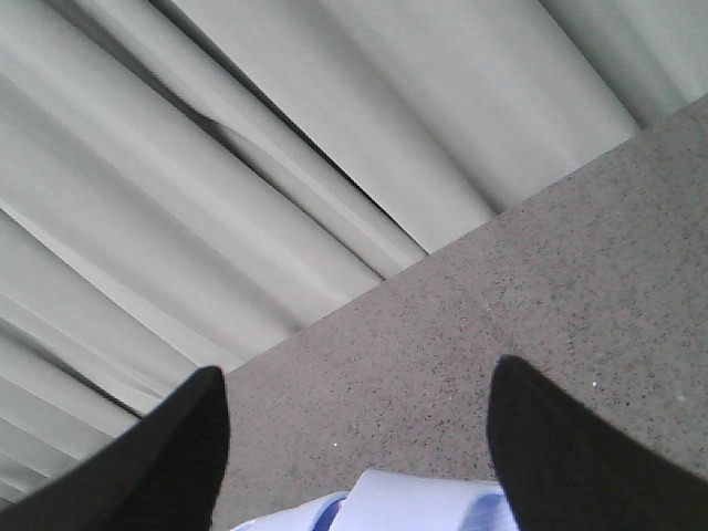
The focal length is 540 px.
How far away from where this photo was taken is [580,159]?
22.27 inches

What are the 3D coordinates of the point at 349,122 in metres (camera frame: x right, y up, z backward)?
(-0.010, 0.140, -0.576)

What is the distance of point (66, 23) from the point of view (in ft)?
1.880

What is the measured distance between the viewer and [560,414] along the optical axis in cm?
8.8

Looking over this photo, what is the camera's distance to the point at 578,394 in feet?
1.273

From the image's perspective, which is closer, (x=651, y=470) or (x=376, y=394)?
(x=651, y=470)

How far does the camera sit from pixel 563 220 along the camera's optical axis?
53.1 centimetres

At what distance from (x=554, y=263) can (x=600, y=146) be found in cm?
14.6

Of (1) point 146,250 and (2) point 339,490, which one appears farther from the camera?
(1) point 146,250

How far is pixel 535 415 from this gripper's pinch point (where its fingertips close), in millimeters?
40

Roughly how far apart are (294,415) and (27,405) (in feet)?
2.276

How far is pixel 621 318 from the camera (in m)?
0.405

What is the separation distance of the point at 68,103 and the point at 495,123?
472 mm

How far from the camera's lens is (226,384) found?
2.829 ft

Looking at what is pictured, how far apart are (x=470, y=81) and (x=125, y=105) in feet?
1.229

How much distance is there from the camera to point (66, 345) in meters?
0.910

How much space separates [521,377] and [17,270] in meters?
0.871

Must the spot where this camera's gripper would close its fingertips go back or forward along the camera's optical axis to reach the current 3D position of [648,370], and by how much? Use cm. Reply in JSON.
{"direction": "forward", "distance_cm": 24.5}

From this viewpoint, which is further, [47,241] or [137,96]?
[47,241]

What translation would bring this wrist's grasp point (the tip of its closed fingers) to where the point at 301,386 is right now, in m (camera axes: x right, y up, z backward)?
(-0.072, -0.135, -0.565)

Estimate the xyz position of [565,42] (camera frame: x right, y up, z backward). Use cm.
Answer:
(19.2, 19.6, -50.5)

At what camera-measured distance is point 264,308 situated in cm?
79.5

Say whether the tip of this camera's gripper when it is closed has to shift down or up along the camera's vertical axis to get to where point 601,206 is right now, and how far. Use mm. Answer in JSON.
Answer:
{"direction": "up", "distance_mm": 76}

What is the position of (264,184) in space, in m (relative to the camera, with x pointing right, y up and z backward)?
(-0.114, 0.086, -0.665)

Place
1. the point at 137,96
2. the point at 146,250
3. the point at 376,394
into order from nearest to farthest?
the point at 376,394 < the point at 137,96 < the point at 146,250

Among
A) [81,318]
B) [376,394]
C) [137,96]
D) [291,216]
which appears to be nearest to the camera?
[376,394]

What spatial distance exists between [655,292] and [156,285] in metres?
0.623
